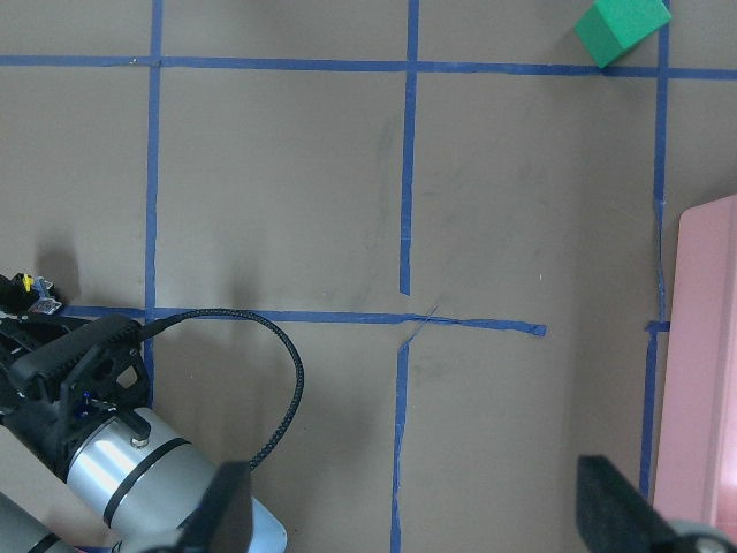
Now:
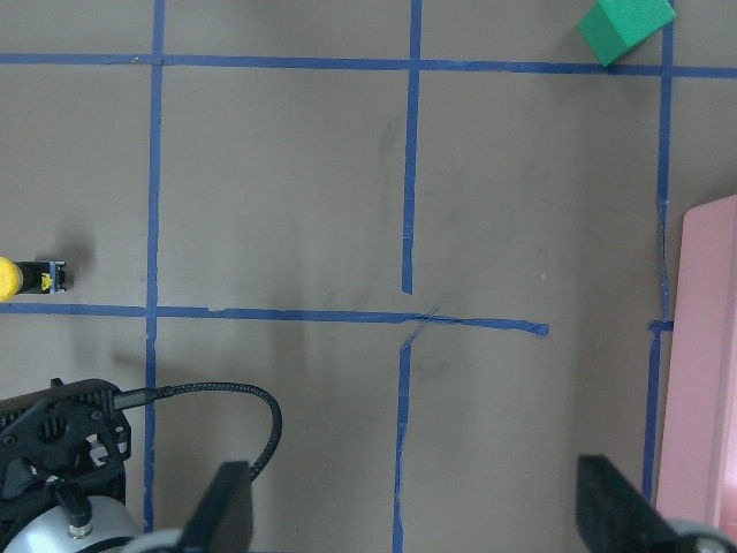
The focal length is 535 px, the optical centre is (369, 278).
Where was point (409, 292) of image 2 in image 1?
[407, 293]
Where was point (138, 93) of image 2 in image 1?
[136, 95]
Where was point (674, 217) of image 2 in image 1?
[670, 218]
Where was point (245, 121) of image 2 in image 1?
[243, 123]
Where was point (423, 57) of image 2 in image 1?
[420, 58]
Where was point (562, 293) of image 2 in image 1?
[559, 293]
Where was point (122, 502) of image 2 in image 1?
moved
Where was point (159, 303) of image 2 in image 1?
[157, 304]
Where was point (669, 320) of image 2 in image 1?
[666, 321]
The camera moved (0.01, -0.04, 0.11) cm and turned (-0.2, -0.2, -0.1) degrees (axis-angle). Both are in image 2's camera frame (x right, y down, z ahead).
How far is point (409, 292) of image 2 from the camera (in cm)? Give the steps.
In image 1: (407, 293)
Lens distortion: small
Corrected for the turn = (407, 293) rotated by (0.2, 0.2, 0.1) degrees = (409, 291)
Shift in y = 291 - 292 = -1 px, too small to triangulate
Depth by eye: about 50.6 cm
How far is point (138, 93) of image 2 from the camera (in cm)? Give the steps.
In image 1: (136, 95)
Lens distortion: small
Corrected for the turn = (136, 95) rotated by (0.2, 0.2, 0.1) degrees = (138, 93)
Shift in x = 138 - 138 = 0 px, too small to triangulate
Depth by eye: about 50.3 cm
